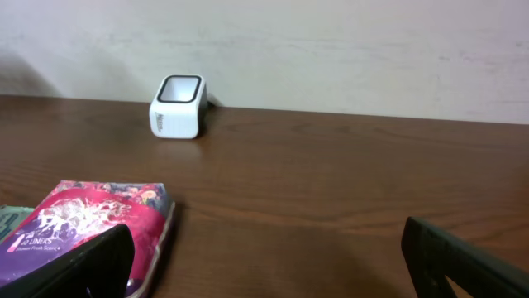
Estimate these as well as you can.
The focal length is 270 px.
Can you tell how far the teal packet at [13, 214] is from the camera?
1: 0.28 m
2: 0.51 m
1: 0.28 m
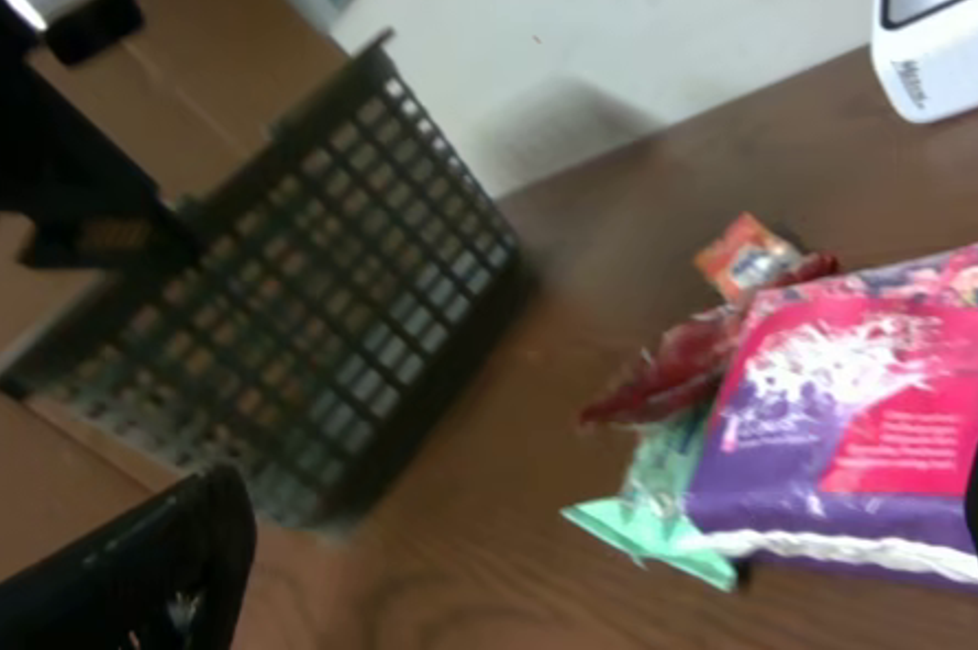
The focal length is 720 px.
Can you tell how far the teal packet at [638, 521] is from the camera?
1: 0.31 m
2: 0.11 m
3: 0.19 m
1: 0.31 m
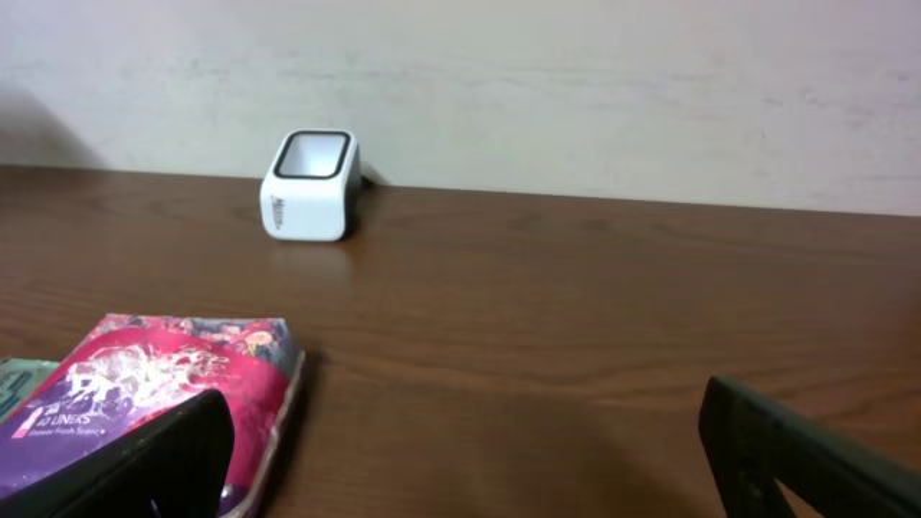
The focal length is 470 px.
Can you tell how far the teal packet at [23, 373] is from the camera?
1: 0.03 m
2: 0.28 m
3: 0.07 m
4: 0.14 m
2: 0.28 m
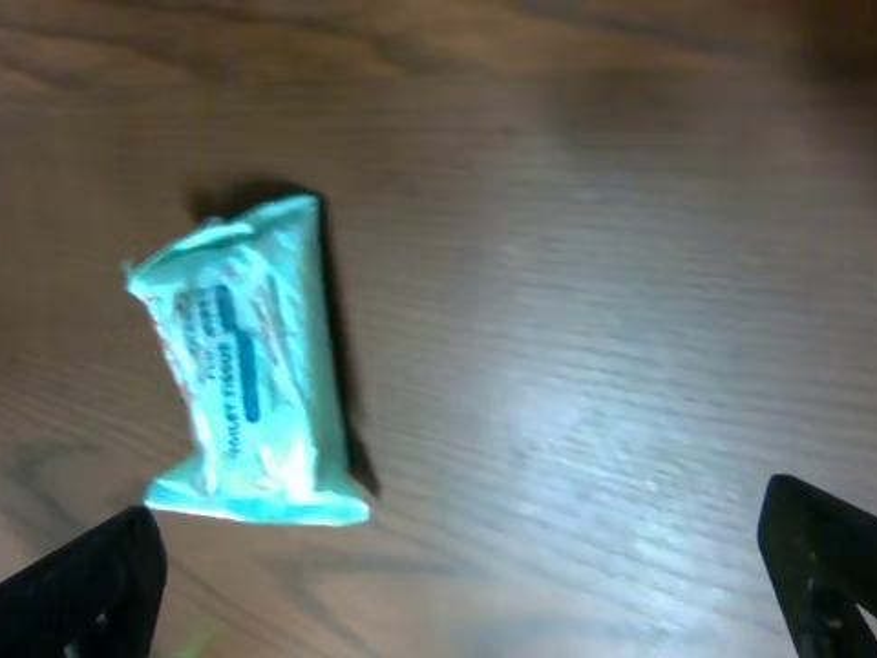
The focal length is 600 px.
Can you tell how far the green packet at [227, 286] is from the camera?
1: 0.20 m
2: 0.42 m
1: 0.20 m
